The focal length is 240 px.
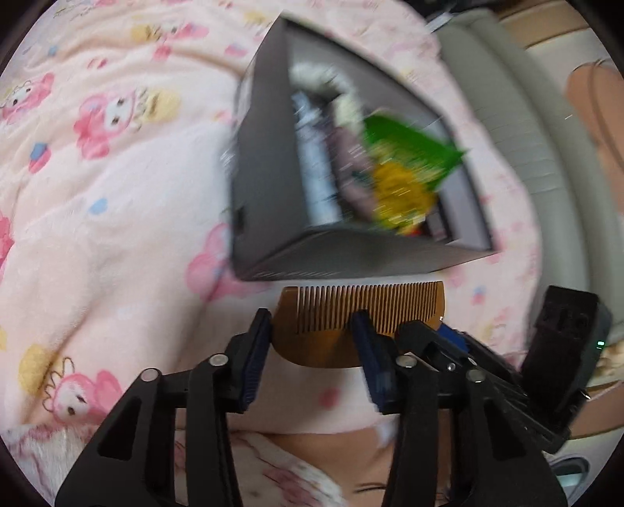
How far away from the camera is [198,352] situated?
0.137 metres

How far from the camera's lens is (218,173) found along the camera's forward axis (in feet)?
0.580

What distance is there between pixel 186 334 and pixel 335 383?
0.118m

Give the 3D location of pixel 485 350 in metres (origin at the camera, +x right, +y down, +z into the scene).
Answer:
(0.148, 0.080, 0.152)

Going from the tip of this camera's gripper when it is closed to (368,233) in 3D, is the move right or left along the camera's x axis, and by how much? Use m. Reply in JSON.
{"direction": "right", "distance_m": 0.027}

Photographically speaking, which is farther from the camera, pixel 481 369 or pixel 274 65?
pixel 274 65

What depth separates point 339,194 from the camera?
7.30 inches

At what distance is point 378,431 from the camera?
21.0 cm

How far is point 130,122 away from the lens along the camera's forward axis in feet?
0.450

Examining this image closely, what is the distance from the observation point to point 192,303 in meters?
0.141

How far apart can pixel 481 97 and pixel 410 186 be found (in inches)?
34.19

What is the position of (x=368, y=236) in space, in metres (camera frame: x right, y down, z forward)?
(0.028, -0.009, 0.113)

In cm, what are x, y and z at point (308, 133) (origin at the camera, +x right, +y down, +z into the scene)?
(-0.2, -10.2, 18.2)

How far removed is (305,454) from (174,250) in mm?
197

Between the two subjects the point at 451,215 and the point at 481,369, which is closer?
the point at 481,369

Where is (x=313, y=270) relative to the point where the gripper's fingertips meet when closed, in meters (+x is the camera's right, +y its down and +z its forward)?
(0.002, -0.024, 0.037)

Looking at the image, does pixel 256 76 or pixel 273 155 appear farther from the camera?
pixel 256 76

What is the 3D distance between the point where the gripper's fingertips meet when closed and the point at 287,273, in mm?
44

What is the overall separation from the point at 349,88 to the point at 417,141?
0.364 feet

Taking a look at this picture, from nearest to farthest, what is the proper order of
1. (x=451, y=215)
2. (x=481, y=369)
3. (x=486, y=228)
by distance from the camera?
(x=481, y=369)
(x=486, y=228)
(x=451, y=215)

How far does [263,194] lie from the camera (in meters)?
0.124

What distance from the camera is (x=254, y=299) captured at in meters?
0.172

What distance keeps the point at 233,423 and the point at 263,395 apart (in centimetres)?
3.2

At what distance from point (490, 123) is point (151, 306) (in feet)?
3.289

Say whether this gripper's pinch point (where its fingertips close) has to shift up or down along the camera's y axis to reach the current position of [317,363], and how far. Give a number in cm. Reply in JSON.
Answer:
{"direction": "down", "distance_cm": 2.2}

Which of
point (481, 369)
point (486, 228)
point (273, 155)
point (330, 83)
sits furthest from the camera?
point (486, 228)

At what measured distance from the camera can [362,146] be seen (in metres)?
0.192
